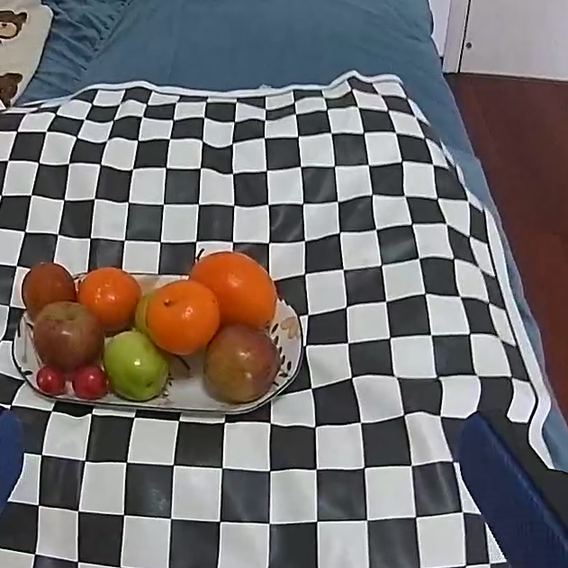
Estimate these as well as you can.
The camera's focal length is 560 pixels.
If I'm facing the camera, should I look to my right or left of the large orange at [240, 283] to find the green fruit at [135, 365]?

Right

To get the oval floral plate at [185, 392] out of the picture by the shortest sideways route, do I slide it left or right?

Left

